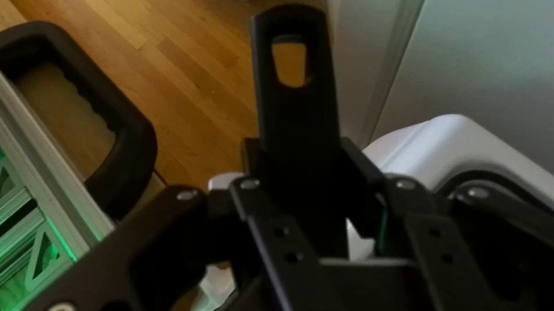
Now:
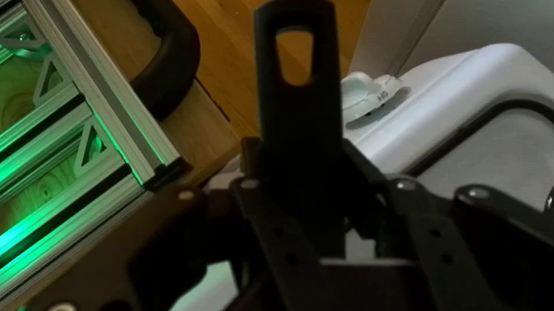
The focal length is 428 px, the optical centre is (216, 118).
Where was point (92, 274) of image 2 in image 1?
on the gripper
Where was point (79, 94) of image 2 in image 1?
[31, 199]
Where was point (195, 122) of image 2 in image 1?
hidden
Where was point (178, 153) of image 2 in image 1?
hidden
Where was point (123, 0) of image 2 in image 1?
[79, 98]
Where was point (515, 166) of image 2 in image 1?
hidden
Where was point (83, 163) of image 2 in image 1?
[34, 275]
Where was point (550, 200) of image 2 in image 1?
hidden
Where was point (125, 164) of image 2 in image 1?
hidden
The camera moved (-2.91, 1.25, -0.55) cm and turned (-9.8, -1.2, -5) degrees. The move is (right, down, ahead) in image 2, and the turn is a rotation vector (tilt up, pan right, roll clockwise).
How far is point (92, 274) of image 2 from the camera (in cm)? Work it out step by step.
Match in image 1: it moves with the camera, so can't triangulate
Estimated depth ~ 8.9 cm
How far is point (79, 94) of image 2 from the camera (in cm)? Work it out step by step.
Match in image 1: (31, 199)
Lens distortion: small
Corrected for the turn = (31, 199) rotated by (9.8, 1.2, 5) degrees = (41, 109)
Shift in x = 41 - 79 = -38 px
Pixels from centre = 41 - 216 = -175 px
Depth = (focal length * move right - pixels from centre * move ahead) / shift = (428 * (-2.91) - (-175) * (-0.55)) / (-38) = (-1245.48 - 96.25) / (-38) = -1341.73 / (-38) = 35.3 cm
